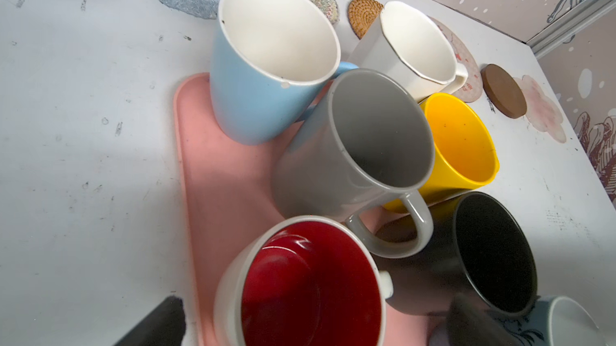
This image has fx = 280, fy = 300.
**Question:** Sideways distance, fingertips to the blue cup at (276, 52)? Report lengths in millimetres.
**Answer:** 29 millimetres to the left.

**Question:** Find how much the blue cup at (276, 52) is above or below the end effector axis, per the wrist camera. Report lengths in millimetres.
**Answer:** 53 millimetres up.

